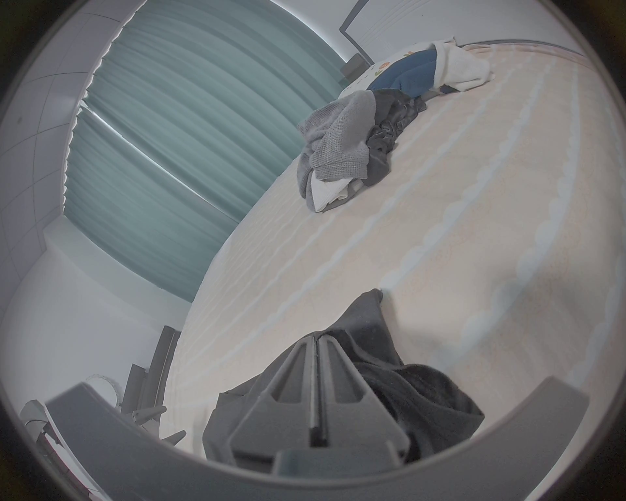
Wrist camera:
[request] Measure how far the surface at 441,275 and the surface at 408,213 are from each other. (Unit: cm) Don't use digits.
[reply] eight centimetres
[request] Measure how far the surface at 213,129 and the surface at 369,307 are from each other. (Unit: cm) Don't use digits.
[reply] one hundred sixty-three centimetres
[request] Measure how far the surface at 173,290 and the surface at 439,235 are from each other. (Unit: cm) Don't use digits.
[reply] two hundred eighty-two centimetres
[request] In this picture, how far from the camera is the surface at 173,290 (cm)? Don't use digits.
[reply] one hundred ninety-five centimetres
